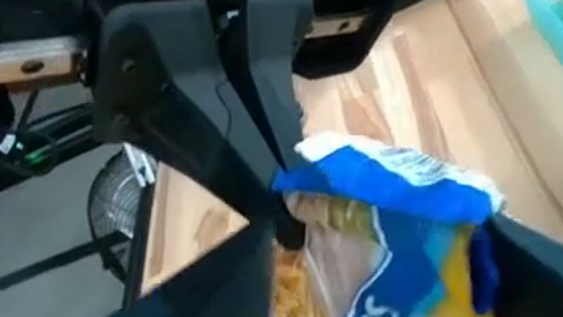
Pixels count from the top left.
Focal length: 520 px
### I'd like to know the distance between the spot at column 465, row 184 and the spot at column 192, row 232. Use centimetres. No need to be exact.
Best guess: 46 cm.

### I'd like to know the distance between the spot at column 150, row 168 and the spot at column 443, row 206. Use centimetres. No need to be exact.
Best guess: 56 cm.

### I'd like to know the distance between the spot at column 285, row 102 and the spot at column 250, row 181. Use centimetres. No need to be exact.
Best guess: 3 cm.

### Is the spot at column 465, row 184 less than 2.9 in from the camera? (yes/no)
no

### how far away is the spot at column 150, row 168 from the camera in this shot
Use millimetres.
About 628 mm.

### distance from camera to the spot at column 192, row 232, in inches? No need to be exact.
Around 21 in.

